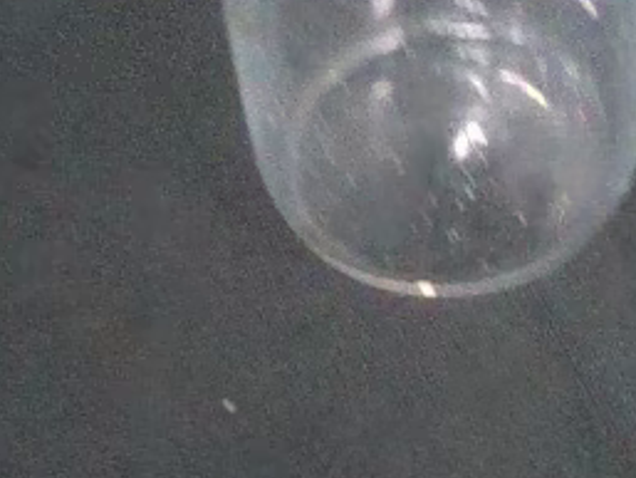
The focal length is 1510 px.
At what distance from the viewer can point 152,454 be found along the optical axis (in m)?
0.184

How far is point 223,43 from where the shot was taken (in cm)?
22.2

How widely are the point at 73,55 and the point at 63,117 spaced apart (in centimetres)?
1.2

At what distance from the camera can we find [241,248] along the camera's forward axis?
0.201 meters

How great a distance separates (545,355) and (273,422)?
0.113ft

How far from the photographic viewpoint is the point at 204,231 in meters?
0.203

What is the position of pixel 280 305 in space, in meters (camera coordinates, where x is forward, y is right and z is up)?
(0.195, -0.005, -0.009)

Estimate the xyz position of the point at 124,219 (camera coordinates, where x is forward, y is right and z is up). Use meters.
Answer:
(0.206, -0.026, 0.003)

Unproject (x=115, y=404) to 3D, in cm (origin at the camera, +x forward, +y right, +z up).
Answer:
(18.9, -2.6, -2.1)

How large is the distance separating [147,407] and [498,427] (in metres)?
0.044

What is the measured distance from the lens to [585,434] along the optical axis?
0.181m

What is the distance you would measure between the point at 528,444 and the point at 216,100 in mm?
69

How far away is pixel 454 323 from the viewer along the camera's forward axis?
7.52 inches

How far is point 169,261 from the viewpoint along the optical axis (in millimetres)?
201

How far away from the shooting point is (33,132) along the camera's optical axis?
21.6cm

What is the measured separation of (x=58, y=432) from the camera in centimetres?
18.7

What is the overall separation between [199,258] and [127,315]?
0.012 metres
